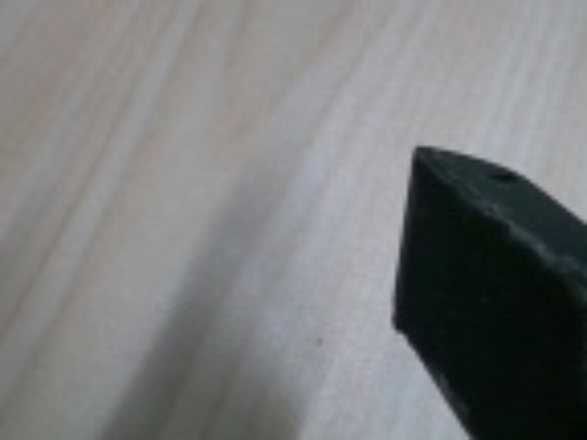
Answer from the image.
distance from camera to point (152, 287)? No need to be exact. About 12 centimetres
Compare the depth of point (495, 18) and point (287, 250); which is closer to the camera? Point (287, 250)
what depth is point (389, 250) at
No need to be exact. About 14 centimetres
Measure how far point (495, 18) and point (222, 213) are from each other. No need to be exact. About 7 centimetres
Say the depth of point (348, 83). No need to be exact. About 15 centimetres
Camera-to-point (222, 213) range? No need to be exact. About 13 centimetres
From this vantage point, how far off is point (189, 165)? No need to be exact. About 13 centimetres
Please determine how far apart point (348, 83) and point (287, 250) are. No need to be exact. About 3 centimetres
